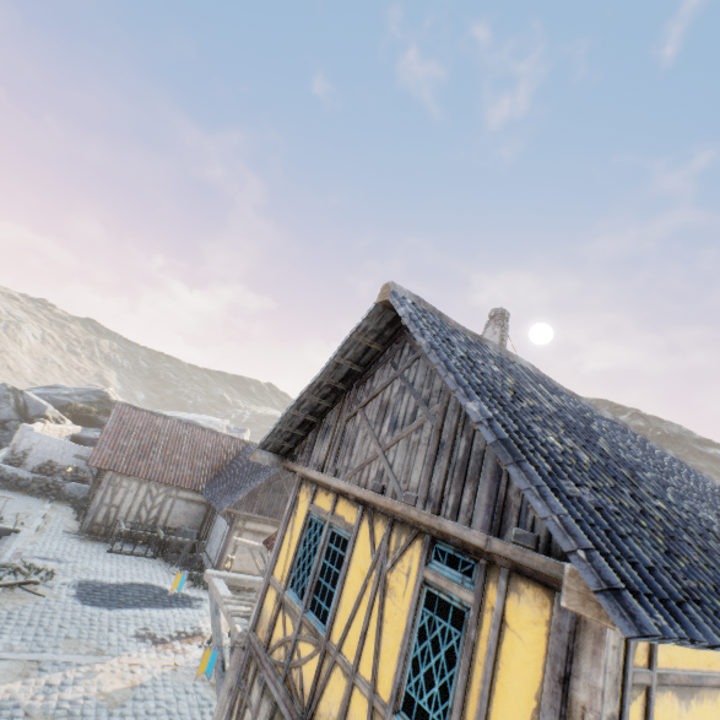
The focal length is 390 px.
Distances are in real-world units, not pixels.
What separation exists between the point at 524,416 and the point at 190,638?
525 inches

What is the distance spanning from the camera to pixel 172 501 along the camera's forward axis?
19.8 m

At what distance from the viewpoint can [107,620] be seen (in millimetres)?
11752

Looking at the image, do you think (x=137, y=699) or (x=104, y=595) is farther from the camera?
(x=104, y=595)

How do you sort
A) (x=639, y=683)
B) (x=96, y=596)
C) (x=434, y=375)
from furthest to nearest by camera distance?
(x=96, y=596)
(x=434, y=375)
(x=639, y=683)

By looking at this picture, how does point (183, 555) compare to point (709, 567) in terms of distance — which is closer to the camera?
point (709, 567)

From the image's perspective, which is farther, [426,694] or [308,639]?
[308,639]

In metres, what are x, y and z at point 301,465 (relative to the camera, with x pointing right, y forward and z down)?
(-1.11, 7.34, 1.99)

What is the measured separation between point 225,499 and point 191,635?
18.7ft

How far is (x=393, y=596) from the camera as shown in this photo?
477 cm

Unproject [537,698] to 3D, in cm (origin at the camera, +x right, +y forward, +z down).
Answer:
(139, 320, 267)

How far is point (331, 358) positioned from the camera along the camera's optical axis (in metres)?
6.58

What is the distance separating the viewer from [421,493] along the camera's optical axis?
4621 millimetres

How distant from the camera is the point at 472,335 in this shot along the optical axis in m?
6.64

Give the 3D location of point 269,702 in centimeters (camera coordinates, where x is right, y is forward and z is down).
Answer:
(-137, 597, 514)

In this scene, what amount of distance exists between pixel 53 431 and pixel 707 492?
36.4m

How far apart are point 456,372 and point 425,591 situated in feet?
8.15

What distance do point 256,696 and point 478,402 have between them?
621 centimetres

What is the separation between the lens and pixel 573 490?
324 cm

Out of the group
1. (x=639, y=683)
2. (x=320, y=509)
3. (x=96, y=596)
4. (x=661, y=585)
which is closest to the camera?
(x=661, y=585)

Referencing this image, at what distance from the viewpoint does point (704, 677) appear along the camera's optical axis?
372 cm

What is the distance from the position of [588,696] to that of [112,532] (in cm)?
2056

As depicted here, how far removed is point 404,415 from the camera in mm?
5499
